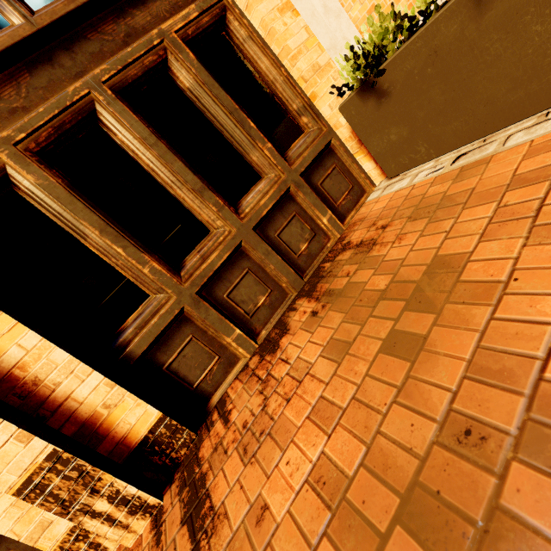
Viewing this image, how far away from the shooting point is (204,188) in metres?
2.27

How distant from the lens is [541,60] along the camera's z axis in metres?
1.50

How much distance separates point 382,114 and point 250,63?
1.37 meters

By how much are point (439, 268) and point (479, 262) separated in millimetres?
192

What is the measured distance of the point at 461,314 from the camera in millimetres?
1178

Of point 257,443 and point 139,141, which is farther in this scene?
point 139,141

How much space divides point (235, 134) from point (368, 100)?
3.75 ft

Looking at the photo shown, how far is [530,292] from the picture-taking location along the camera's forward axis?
1.04m

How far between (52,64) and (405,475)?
310 cm

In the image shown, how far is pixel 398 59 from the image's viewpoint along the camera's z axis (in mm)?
1895

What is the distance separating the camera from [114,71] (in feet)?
6.63

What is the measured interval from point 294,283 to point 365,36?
6.72 ft

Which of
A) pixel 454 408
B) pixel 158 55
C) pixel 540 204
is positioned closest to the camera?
pixel 454 408

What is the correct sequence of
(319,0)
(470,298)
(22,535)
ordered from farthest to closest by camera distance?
(319,0) > (22,535) > (470,298)

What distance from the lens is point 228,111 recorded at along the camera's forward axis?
2371mm

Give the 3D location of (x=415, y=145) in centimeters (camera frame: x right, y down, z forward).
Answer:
(116, -108, 229)

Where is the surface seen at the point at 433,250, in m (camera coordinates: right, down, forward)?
(0.92, -0.15, 1.60)

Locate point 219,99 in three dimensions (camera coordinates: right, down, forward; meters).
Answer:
(-0.48, -1.49, 2.34)

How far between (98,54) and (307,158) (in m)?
1.82

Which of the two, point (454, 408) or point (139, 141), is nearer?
point (454, 408)

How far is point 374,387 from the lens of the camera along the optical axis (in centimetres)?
124

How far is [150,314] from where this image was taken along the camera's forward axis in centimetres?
211
